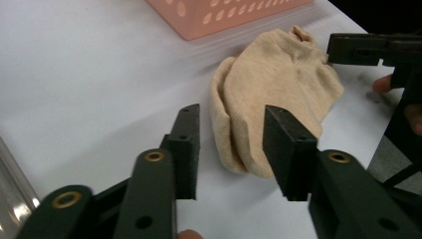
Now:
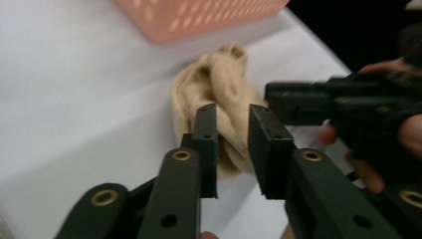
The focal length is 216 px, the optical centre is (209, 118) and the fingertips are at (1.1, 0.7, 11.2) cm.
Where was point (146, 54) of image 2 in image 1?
[181, 51]
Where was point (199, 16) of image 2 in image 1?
[232, 7]
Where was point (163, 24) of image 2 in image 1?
[196, 19]
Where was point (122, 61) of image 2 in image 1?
[157, 59]
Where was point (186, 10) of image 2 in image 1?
[219, 1]
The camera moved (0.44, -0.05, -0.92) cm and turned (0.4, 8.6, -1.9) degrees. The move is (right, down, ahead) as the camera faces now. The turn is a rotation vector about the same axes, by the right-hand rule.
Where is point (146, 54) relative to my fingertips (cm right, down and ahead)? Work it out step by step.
In image 1: (181, 51)
Lens distortion: small
Without the rotation = (181, 51) rotated by (-0.4, -8.6, 1.9) degrees = (150, 49)
Parallax in y = 49 - 54 = -5 px, too small to triangulate
Depth by eye ~ 16.9 cm
Right of the camera = (x - centre x) * depth / focal length = (146 - 209) * 16.9 / 216 = -4.9 cm
Down from the camera = (y - centre y) * depth / focal length = (54 - 118) * 16.9 / 216 = -5.0 cm
From the fingertips = (right, down, depth) - fingertips = (-4.9, -5.0, 16.9) - (1.1, 0.7, 11.2) = (-6.0, -5.7, 5.7) cm
Between the fingers? no
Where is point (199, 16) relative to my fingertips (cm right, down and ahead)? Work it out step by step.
In image 1: (232, 7)
Lens distortion: small
Without the rotation = (232, 7) rotated by (-0.4, -8.6, 1.9) degrees = (203, 10)
Parallax in y = 10 - 16 = -6 px, too small to triangulate
Depth by eye ~ 18.4 cm
Right of the camera = (x - centre x) * depth / focal length = (199 - 209) * 18.4 / 216 = -0.9 cm
Down from the camera = (y - centre y) * depth / focal length = (16 - 118) * 18.4 / 216 = -8.7 cm
From the fingertips = (right, down, depth) - fingertips = (-0.9, -8.7, 18.4) - (1.1, 0.7, 11.2) = (-2.0, -9.4, 7.2) cm
Between the fingers? no
